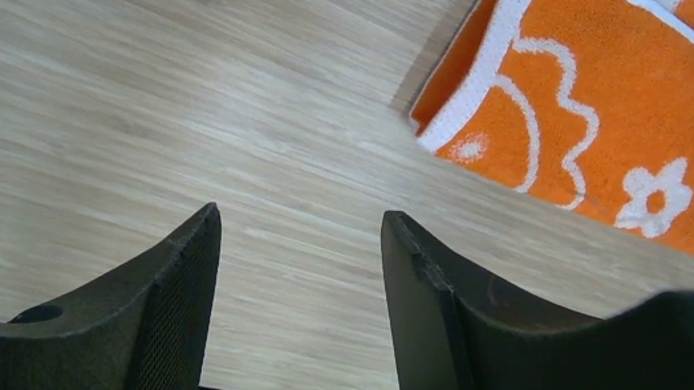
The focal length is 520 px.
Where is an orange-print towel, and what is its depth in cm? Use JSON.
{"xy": [591, 104], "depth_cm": 26.2}
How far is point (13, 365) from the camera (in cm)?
4.6
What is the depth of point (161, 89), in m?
0.233
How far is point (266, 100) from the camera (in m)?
0.242
